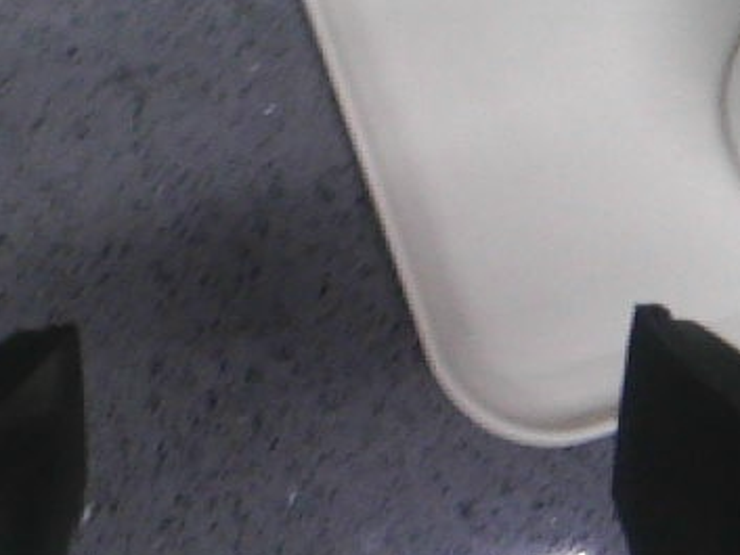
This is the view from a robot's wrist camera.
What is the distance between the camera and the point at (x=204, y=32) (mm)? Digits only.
302
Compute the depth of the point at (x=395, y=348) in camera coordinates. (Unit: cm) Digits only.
29.5
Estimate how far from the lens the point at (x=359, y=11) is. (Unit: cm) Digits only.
30.5
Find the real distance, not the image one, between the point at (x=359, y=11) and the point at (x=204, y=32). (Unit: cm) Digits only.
4.7
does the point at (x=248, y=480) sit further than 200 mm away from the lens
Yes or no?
yes
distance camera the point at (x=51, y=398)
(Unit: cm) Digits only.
10.3
